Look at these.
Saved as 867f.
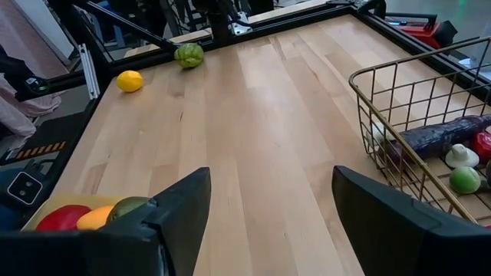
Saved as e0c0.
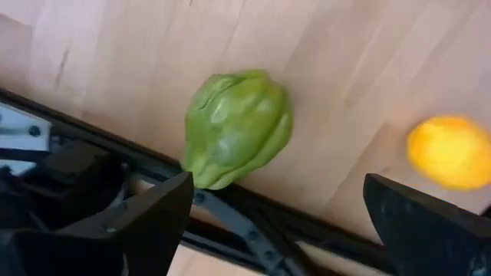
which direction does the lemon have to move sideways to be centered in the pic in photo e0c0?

left

